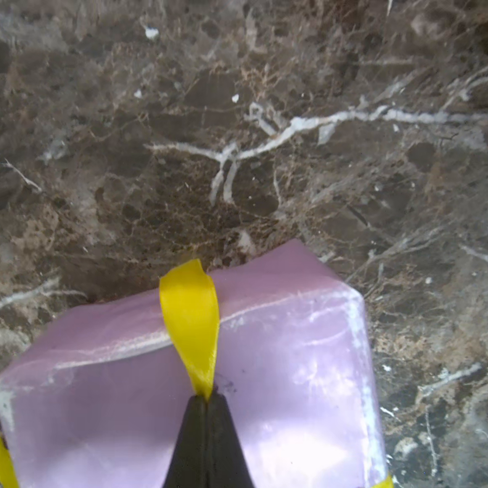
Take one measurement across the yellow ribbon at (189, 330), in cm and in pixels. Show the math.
Real size ~ 1.6 cm
Edge pixels: (169, 335), (219, 325)
Size in pixels = sqrt((219 - 169)**2 + (335 - 325)**2) = 51 px
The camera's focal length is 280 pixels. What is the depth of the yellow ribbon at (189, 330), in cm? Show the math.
Depth = focal length * real size / size in pixels = 280 * 1.6 / 51 = 8.8 cm
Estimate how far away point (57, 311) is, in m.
0.169
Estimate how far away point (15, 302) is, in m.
0.168
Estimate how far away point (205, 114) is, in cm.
16.1
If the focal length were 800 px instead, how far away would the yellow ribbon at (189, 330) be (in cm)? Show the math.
Depth = focal length * real size / size in pixels = 800 * 1.6 / 51 = 25.1 cm
